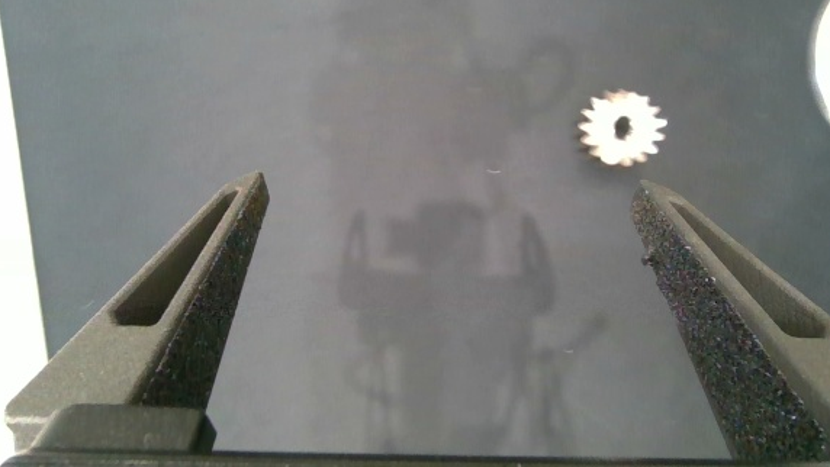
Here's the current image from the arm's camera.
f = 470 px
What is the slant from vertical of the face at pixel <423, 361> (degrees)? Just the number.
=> 90
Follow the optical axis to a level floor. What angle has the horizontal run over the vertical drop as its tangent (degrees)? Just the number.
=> 6
